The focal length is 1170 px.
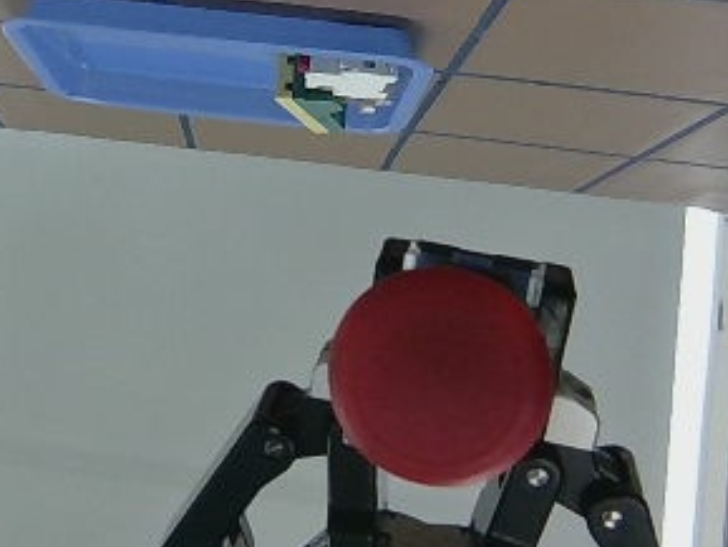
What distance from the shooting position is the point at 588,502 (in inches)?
11.25

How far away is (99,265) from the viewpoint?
8.170ft

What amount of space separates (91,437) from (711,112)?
174.7cm

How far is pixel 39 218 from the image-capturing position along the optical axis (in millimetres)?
2489

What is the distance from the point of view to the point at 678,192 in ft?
4.667

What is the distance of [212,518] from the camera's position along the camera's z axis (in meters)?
0.297

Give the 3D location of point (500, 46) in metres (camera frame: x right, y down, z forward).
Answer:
(0.103, -0.174, 0.914)

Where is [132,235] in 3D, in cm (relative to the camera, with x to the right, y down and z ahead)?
(-49.9, -8.1, 249.5)

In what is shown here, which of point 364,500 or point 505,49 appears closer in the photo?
point 364,500

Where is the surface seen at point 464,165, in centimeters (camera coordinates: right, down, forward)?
(11.5, -12.5, 137.5)

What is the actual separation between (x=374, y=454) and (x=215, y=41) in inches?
27.02

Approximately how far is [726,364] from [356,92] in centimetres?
81.6

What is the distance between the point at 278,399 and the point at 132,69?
0.816 metres

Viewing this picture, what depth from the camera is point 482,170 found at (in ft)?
4.583

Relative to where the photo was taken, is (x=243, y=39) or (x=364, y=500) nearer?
(x=364, y=500)

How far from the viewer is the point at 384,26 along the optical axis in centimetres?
87.5

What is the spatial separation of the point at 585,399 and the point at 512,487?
0.027m

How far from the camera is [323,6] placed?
84.9 centimetres

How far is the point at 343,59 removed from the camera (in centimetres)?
88.2

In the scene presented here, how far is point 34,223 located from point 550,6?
6.154 feet
